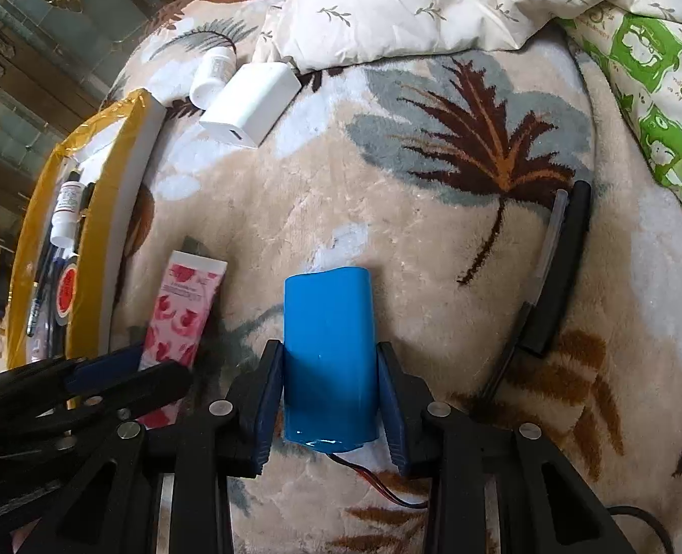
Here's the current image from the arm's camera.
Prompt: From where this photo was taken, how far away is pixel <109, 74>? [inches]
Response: 30.3 inches.

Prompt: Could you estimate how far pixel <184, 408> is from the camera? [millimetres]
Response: 143 millimetres.

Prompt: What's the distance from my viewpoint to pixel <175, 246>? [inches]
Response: 7.0 inches.

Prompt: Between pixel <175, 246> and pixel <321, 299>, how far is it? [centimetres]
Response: 11.6 centimetres.

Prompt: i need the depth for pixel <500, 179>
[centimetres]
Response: 12.6 centimetres.

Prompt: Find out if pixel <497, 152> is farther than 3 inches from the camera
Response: Yes.

